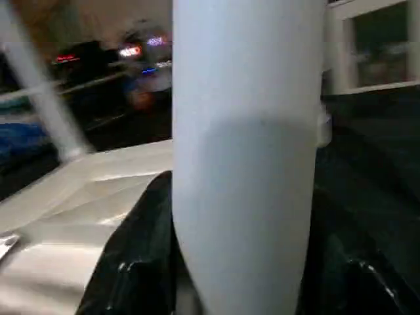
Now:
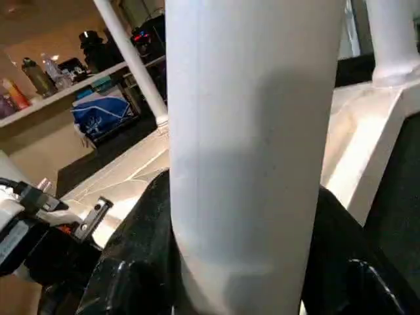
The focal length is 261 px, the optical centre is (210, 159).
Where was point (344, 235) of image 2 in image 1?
on the gripper
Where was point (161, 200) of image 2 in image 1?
on the gripper
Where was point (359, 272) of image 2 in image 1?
on the gripper
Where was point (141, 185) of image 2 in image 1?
[45, 230]
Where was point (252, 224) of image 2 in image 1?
out of view
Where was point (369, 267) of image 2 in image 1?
on the gripper
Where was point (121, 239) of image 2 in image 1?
on the gripper
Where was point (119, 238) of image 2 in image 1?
on the gripper
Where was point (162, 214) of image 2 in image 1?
on the gripper
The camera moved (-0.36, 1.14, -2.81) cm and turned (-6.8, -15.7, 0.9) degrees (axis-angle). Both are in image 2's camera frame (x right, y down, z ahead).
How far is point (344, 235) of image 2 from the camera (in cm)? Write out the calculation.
In image 1: it moves with the camera, so can't triangulate
Depth ≈ 7.0 cm
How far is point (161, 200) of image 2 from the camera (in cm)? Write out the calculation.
In image 1: it moves with the camera, so can't triangulate
Depth ≈ 8.0 cm
